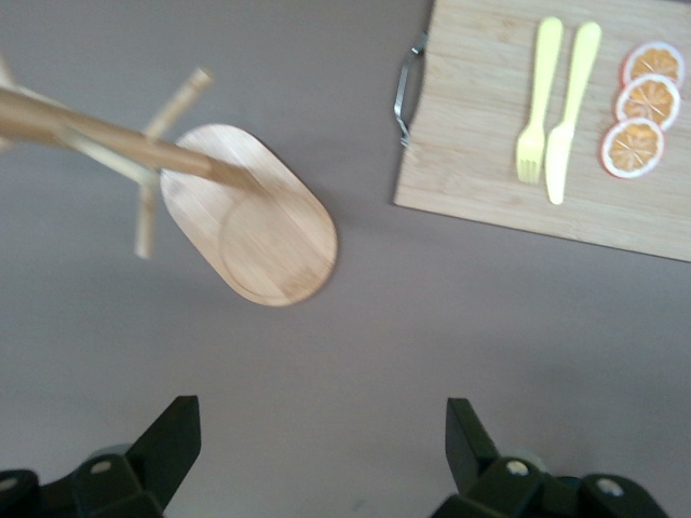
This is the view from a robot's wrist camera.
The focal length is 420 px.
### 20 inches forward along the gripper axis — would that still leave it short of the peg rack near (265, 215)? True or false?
false

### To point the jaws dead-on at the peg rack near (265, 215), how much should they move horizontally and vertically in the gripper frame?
left by 3.2 inches and up by 3.5 inches

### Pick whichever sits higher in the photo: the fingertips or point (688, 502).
the fingertips

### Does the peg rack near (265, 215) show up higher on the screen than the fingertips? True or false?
true

